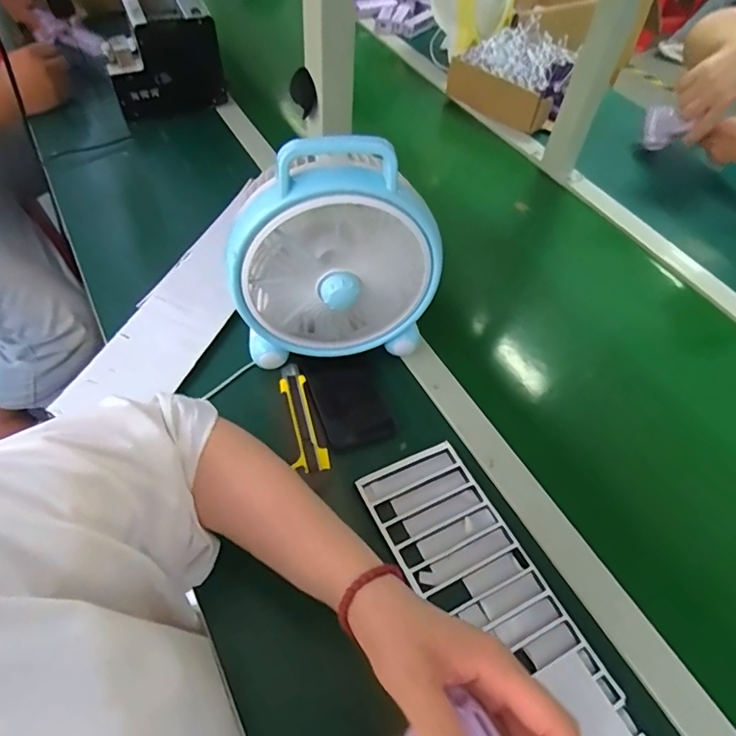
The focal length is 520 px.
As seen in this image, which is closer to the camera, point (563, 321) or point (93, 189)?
point (93, 189)

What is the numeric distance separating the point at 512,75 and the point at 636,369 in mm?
702

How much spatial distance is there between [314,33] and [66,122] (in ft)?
2.027

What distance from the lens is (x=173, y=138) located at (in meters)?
0.912

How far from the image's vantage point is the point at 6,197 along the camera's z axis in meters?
1.049

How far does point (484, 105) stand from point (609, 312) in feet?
1.693

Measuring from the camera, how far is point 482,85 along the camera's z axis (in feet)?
3.186

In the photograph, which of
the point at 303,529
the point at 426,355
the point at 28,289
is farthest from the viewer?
the point at 28,289

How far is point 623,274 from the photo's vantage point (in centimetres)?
109.0

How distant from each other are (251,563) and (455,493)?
0.247 meters

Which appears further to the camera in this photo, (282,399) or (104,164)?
(104,164)

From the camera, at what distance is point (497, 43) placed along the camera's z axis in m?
1.024

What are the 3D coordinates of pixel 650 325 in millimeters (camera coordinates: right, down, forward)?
(630, -96, 1154)

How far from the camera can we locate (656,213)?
1026 millimetres

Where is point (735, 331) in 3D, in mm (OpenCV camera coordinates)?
(782, -79, 1100)

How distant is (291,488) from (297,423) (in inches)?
6.28

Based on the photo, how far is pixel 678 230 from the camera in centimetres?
104.1

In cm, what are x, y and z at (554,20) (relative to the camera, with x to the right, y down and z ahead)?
(38.6, -71.8, 107.0)

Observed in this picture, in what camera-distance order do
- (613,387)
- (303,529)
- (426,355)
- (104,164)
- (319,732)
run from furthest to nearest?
(613,387) → (104,164) → (426,355) → (319,732) → (303,529)

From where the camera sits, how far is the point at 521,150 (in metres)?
0.935

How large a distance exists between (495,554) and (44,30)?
1148 mm

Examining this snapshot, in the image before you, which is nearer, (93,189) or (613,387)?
(93,189)

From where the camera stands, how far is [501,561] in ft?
1.568
